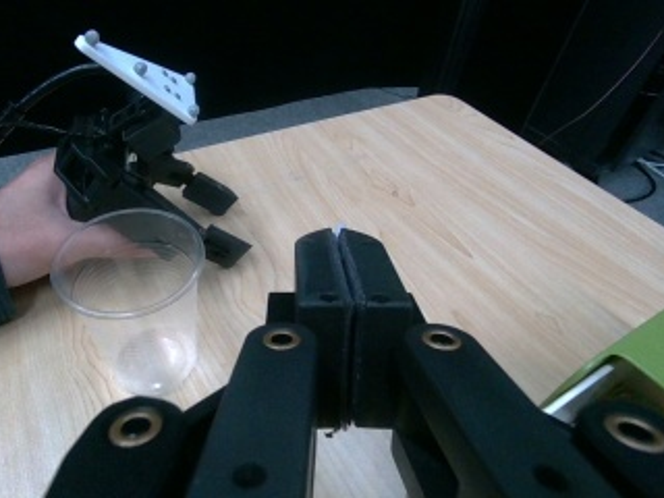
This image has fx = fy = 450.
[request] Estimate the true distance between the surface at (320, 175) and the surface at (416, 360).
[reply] Somewhere around 37.6 cm.
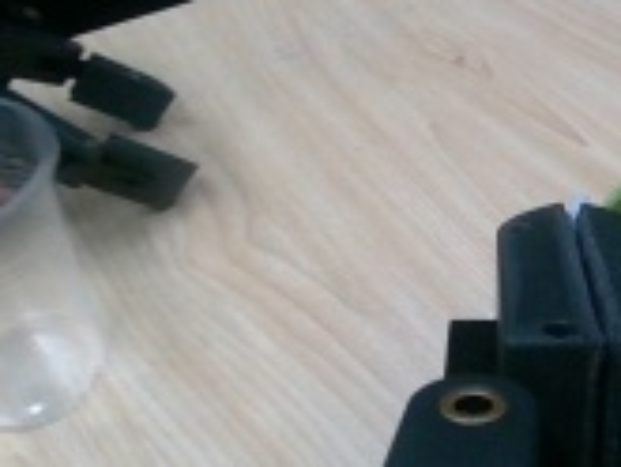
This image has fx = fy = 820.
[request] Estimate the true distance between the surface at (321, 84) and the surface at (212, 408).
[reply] Somewhere around 20.1 cm.
